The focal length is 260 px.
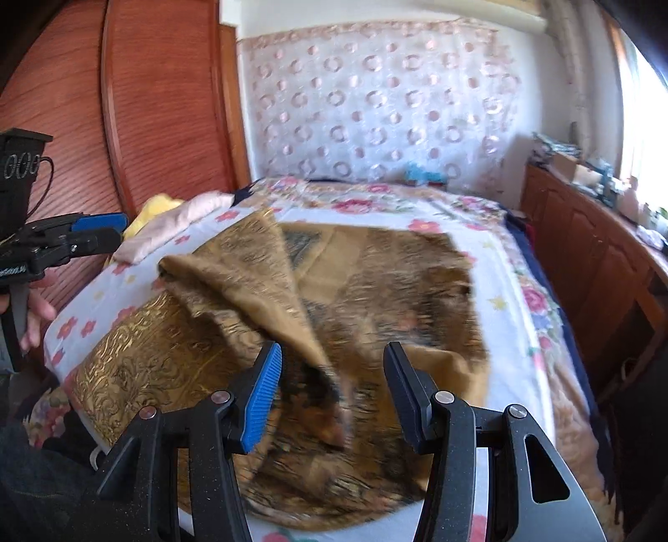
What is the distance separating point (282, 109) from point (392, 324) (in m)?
2.200

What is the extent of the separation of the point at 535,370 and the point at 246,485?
213 millimetres

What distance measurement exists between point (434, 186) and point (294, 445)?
177.9 centimetres

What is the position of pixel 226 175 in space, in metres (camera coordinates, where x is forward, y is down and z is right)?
(1.276, -0.610, -0.596)

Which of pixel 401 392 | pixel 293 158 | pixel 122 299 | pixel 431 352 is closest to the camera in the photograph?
pixel 401 392

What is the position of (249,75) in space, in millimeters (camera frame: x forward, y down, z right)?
(1596, -1808, -720)

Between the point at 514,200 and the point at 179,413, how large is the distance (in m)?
2.247

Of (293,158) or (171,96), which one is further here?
(293,158)

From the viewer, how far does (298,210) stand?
0.429m

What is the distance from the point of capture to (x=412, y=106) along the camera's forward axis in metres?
1.489

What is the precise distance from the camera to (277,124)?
6.077ft

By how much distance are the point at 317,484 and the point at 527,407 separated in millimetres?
144

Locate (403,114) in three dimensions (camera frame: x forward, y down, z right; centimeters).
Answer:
(155.0, -124.6, 51.9)

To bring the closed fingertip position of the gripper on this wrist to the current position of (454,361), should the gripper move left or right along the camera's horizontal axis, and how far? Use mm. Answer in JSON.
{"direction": "right", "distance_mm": 74}

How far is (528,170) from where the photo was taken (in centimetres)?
138.7

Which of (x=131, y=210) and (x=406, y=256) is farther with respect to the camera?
(x=131, y=210)

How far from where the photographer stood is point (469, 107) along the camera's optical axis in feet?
4.327

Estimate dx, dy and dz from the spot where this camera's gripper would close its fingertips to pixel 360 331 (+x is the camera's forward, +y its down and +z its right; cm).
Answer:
(6.7, 0.0, 2.1)

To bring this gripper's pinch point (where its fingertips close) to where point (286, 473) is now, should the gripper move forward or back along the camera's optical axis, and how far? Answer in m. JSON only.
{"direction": "back", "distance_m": 0.023}

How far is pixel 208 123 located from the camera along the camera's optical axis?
3.374 feet

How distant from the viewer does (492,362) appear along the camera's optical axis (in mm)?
162

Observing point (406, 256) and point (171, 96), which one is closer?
point (406, 256)

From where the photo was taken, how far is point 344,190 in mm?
1291

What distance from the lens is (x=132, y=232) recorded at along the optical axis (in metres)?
0.564

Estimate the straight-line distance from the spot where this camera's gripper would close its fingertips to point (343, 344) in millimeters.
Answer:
57

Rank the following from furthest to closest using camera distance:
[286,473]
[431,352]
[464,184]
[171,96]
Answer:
[464,184] → [171,96] → [431,352] → [286,473]

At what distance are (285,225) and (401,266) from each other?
0.186 metres
